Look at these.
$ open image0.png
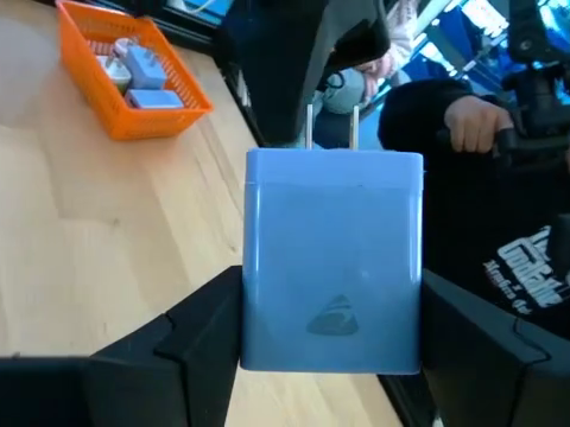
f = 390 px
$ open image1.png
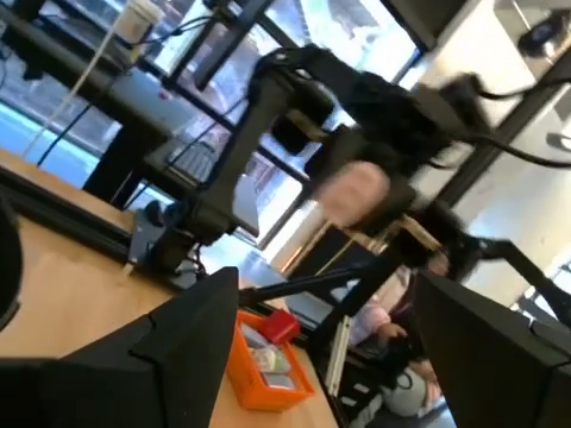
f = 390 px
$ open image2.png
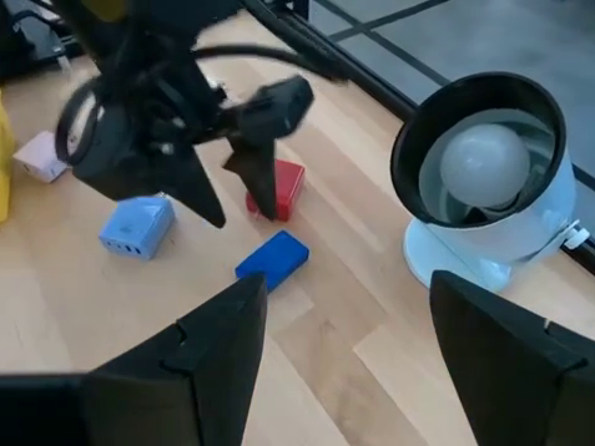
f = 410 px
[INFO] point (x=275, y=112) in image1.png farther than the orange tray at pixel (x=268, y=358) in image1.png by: 10.3 centimetres
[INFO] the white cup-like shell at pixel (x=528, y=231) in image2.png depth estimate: 25.8 centimetres
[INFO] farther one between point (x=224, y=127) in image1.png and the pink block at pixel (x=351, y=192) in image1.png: point (x=224, y=127) in image1.png
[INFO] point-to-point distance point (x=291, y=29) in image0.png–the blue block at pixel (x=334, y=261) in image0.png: 9.5 centimetres
